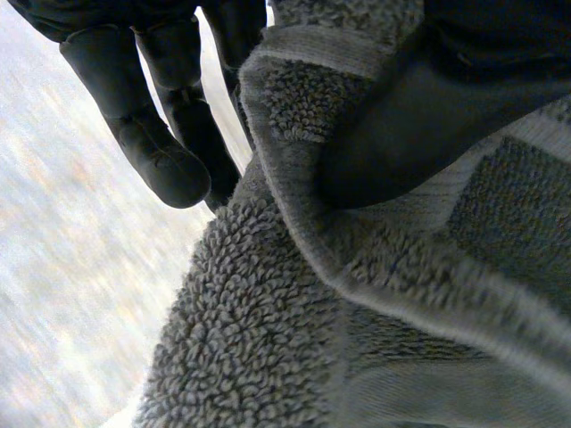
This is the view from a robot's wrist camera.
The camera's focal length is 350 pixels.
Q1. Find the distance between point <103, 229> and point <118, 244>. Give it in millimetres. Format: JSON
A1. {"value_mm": 37}

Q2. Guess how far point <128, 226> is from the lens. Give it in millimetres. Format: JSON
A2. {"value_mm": 632}

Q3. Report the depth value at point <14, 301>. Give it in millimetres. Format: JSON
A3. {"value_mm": 578}

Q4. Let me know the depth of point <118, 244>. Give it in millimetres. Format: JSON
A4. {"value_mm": 627}

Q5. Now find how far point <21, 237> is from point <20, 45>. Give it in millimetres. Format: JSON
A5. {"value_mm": 322}

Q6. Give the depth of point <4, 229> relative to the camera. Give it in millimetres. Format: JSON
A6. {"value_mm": 573}

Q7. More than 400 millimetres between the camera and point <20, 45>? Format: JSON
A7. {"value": true}

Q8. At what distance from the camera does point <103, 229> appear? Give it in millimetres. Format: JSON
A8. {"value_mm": 620}

